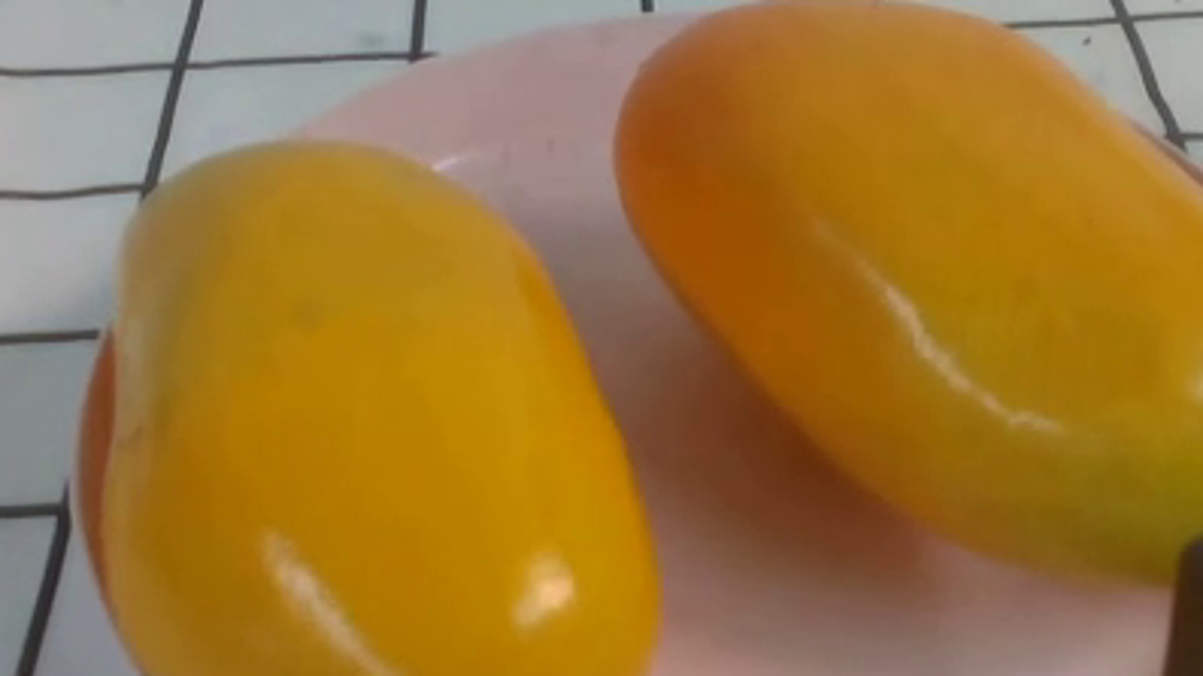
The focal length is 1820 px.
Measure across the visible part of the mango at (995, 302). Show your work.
True size ≈ 6.1 cm
Edge pixels: (845, 471), (1144, 137)
Size in the image = √((1144 − 845)² + (471 − 137)²) = 448 px
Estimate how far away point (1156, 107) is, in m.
0.348
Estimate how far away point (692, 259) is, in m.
0.251
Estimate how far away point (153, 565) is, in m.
0.204
